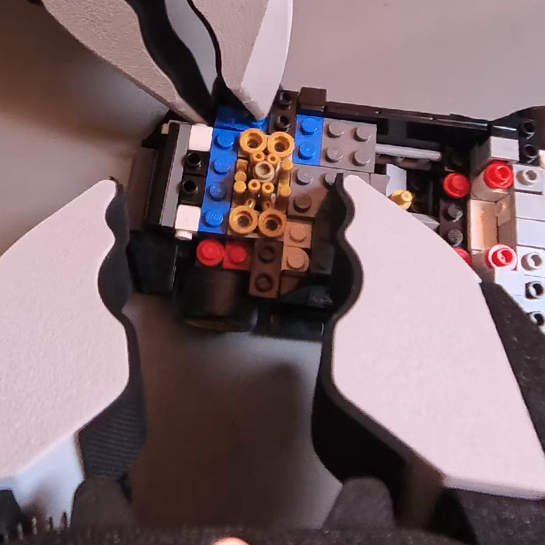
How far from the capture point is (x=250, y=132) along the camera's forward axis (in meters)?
0.143

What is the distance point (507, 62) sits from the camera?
190mm

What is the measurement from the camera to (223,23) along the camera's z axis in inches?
4.55

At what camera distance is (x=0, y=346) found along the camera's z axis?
7.7cm

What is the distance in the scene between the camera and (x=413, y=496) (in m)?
0.070

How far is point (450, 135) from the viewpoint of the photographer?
158 mm

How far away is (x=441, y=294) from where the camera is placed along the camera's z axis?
0.093m
